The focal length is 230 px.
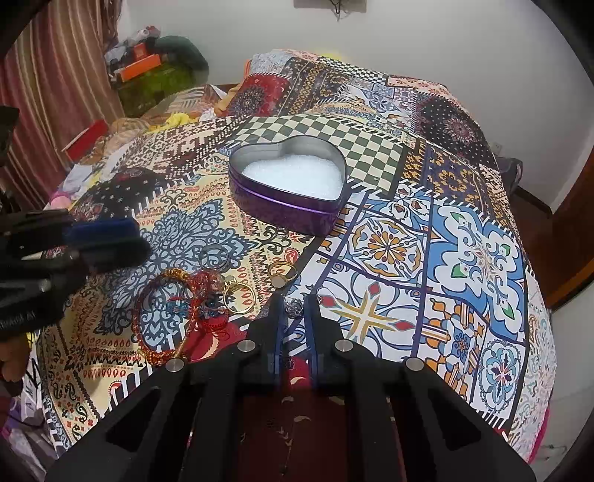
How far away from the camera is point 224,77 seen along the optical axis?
1.33 meters

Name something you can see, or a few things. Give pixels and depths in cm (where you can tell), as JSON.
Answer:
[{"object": "small silver trinket", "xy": [294, 307], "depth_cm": 12.8}, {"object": "padded purple heart tin", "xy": [287, 187]}, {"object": "patchwork bedspread", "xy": [464, 230], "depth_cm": 17.3}, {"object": "red-gold bangle", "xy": [167, 314]}]

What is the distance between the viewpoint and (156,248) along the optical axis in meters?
0.16

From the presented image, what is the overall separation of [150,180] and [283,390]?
9.93 inches

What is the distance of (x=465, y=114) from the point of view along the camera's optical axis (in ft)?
1.48

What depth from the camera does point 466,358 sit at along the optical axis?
0.10m

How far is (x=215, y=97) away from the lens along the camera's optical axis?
0.83 metres

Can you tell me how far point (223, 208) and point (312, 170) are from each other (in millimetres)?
82

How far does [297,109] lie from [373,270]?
494 millimetres

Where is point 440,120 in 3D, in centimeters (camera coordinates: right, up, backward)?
(41.2, 34.1, -45.6)

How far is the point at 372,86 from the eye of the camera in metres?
0.56

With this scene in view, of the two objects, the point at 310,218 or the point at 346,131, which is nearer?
the point at 310,218

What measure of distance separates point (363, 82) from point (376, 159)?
21.57 inches

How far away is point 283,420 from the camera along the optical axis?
0.08 m

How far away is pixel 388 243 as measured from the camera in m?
0.17

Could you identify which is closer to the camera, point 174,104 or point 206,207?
point 206,207

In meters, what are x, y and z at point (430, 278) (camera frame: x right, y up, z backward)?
(0.100, -0.024, -0.140)

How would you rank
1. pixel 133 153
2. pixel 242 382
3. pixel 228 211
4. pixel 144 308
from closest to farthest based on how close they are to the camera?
pixel 242 382 → pixel 144 308 → pixel 228 211 → pixel 133 153
